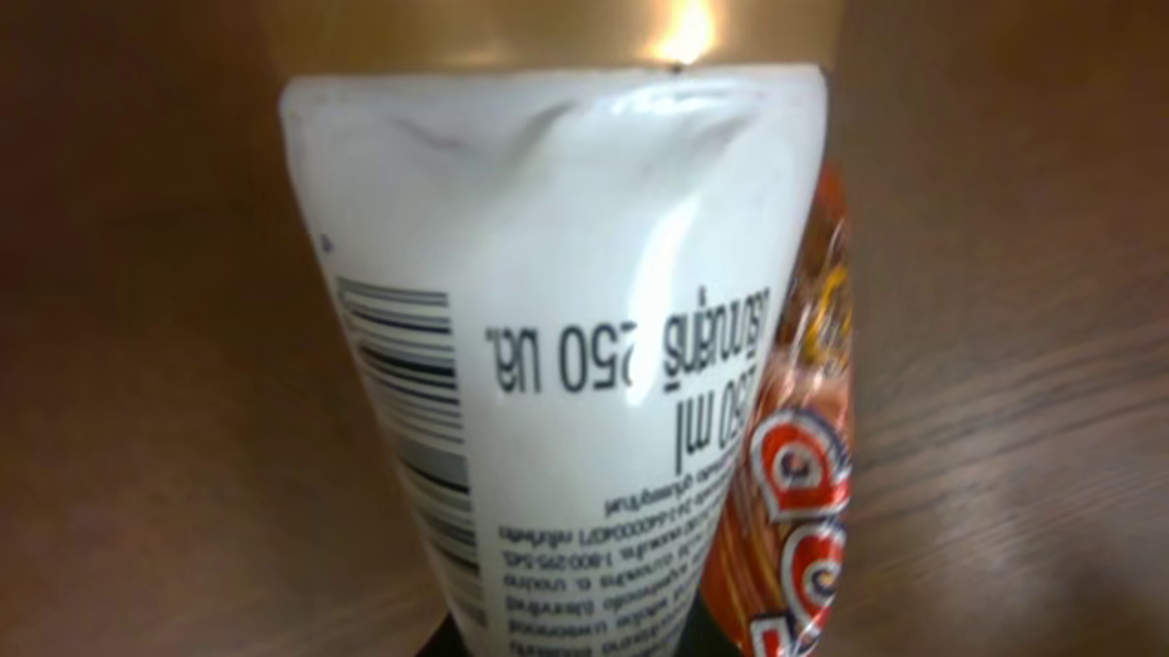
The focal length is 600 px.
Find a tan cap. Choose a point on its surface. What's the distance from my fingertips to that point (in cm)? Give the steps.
Where the fingertips would meet: pixel (580, 539), depth ≈ 9.5 cm
Tan cap: pixel (331, 35), depth ≈ 16.9 cm
Forward = object depth - fingertip depth = 16.9 - 9.5 = 7.4 cm
Right of the fingertips ≈ -7.2 cm
Down from the fingertips ≈ -11.8 cm
Distance = √(forward² + right² + down²) = √(7.4² + (-7.2)² + (-11.8)²) = 15.7 cm
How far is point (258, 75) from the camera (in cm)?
16.9
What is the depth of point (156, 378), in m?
0.17
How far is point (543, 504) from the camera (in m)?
0.06
